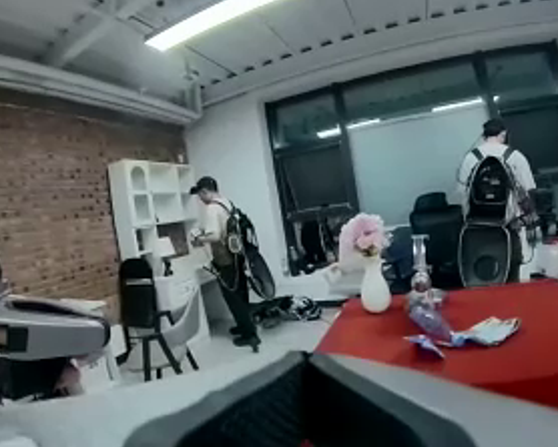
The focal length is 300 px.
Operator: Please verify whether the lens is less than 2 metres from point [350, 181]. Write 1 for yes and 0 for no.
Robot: 0
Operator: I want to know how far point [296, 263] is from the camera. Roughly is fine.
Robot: 3.7 metres
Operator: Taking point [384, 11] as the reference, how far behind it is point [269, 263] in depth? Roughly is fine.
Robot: 1.2 metres
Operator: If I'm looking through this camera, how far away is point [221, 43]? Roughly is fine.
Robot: 2.7 metres
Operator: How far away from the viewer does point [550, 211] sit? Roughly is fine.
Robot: 2.5 metres
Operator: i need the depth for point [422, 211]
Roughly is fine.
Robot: 2.4 metres
